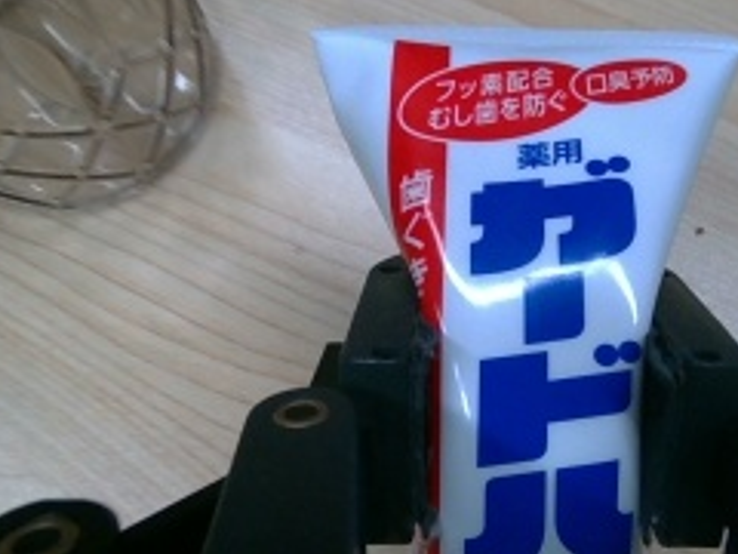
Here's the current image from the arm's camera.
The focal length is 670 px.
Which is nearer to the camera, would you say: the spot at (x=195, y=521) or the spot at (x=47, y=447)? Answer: the spot at (x=195, y=521)
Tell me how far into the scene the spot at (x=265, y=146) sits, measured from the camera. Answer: 17.0 centimetres
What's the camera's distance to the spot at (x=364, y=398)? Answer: 7.7 centimetres
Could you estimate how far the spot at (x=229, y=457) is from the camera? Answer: 15.2 centimetres
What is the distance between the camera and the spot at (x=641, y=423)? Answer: 8.1 centimetres
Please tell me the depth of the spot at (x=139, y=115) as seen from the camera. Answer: 15.2 centimetres
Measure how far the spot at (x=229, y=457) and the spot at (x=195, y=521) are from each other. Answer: 8.2 centimetres
